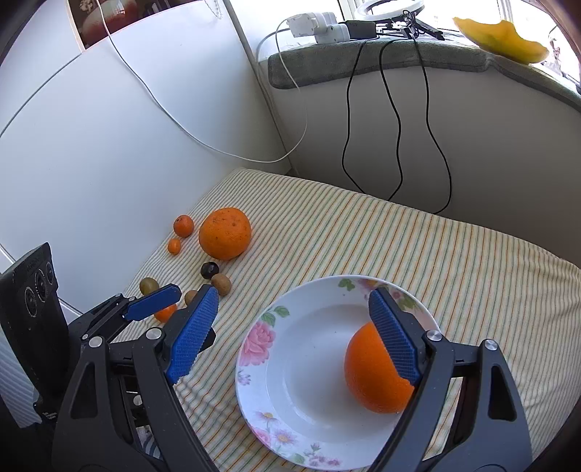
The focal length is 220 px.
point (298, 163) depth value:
567 mm
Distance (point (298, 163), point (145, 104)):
396 mm
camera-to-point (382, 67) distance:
259 mm
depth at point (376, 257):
237 mm
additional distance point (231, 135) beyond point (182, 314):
361 mm
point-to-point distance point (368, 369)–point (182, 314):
118 mm
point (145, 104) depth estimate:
276 mm
